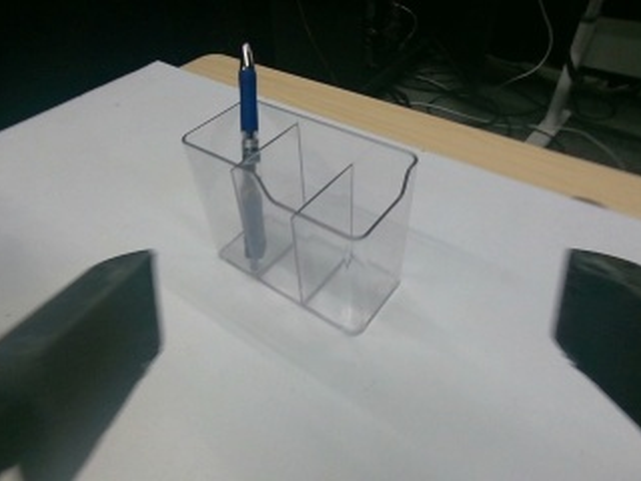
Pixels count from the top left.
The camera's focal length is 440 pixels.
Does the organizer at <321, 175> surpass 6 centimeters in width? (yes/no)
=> Yes
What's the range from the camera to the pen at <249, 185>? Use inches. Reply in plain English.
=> The pen at <249, 185> appears at a camera distance of 9.4 inches.
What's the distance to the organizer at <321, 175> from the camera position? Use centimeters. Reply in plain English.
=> Seen from the camera, the organizer at <321, 175> lies at a depth of 27.1 centimeters.
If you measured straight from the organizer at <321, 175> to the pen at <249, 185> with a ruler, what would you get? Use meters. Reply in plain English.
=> The 3D distance between the organizer at <321, 175> and the pen at <249, 185> comes to 0.052 meters.
